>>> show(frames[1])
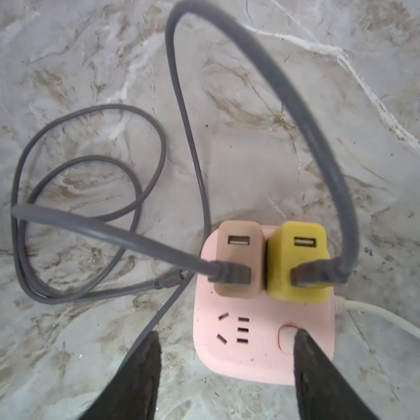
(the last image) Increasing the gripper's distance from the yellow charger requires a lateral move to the left.
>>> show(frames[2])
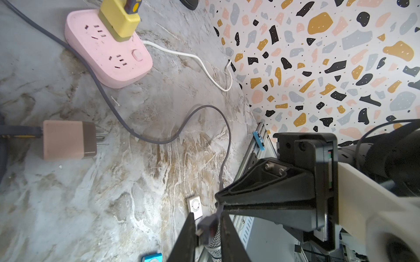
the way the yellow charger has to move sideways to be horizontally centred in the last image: right.
